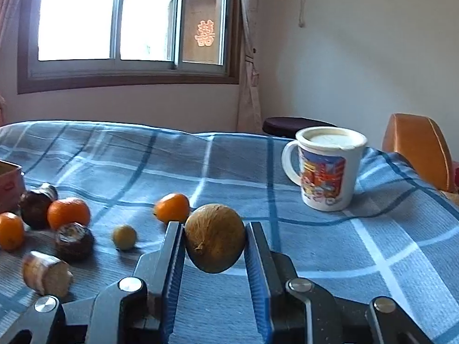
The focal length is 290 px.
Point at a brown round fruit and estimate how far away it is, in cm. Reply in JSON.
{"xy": [216, 245], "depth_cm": 10.5}
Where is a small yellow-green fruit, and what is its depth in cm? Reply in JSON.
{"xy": [124, 237], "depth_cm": 25.4}
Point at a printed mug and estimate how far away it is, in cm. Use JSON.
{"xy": [327, 169], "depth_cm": 33.7}
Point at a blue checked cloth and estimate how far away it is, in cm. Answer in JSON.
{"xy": [394, 254], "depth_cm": 22.1}
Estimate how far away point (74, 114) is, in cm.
137.6
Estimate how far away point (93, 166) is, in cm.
45.0
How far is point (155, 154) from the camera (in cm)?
48.1
